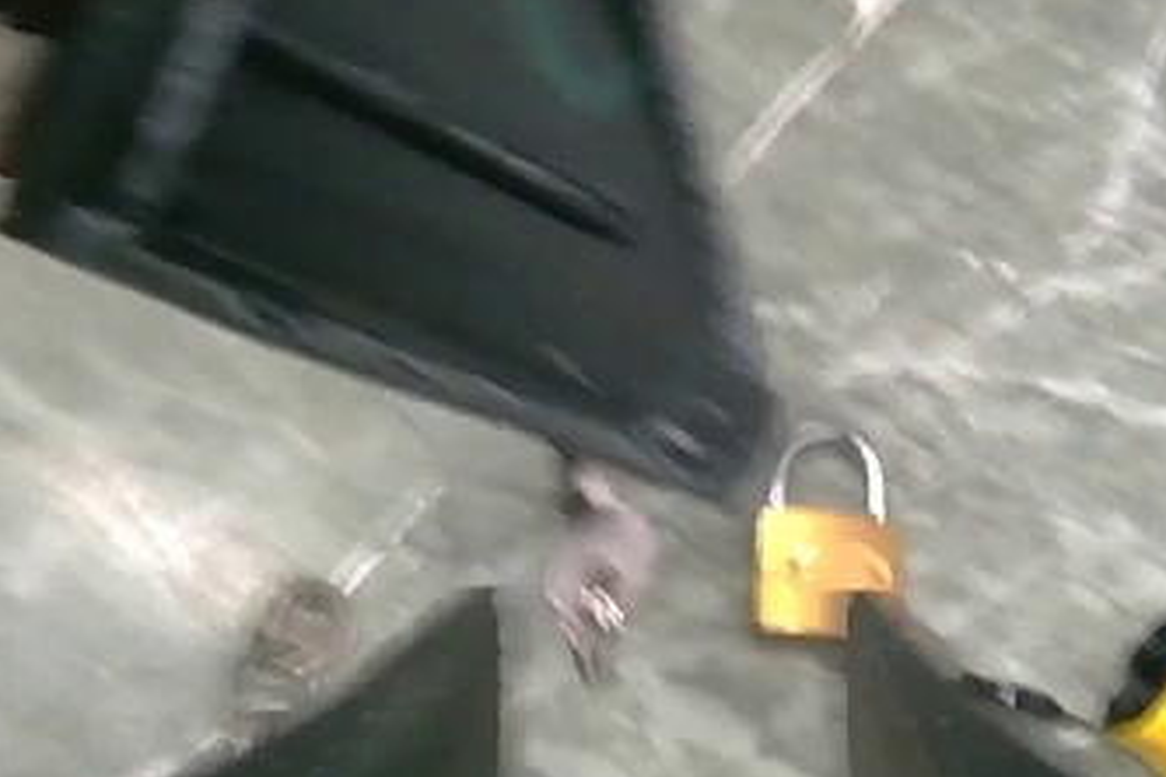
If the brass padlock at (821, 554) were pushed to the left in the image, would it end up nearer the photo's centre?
yes
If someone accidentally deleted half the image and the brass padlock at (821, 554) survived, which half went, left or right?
left
